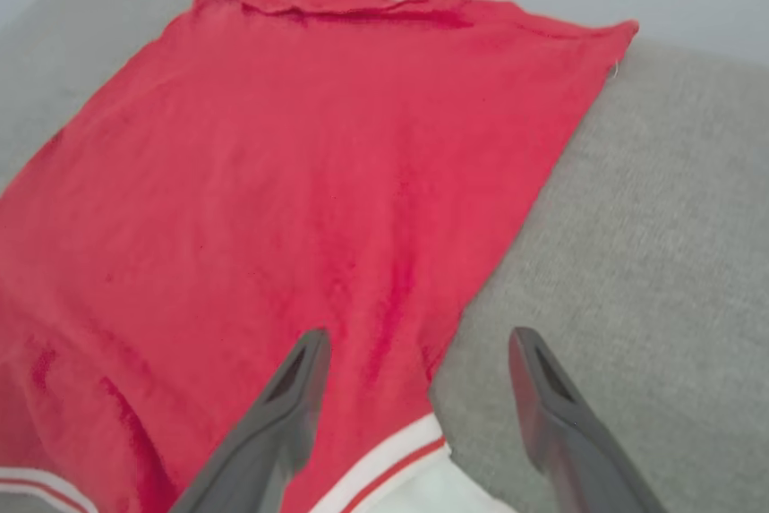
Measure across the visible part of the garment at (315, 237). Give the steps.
Physical size ≈ 43.9 cm
Edges: (11, 491), (572, 25)
Apparent size = √((572 - 11)² + (491 - 25)²) = 729 px
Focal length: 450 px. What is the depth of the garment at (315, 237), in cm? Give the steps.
Depth = focal length × physical size / apparent size = 450 × 43.9 / 729 = 27.1 cm
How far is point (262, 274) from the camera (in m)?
0.245
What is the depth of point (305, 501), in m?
0.191
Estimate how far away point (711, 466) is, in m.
0.173
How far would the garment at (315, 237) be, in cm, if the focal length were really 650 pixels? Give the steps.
Depth = focal length × physical size / apparent size = 650 × 43.9 / 729 = 39.1 cm
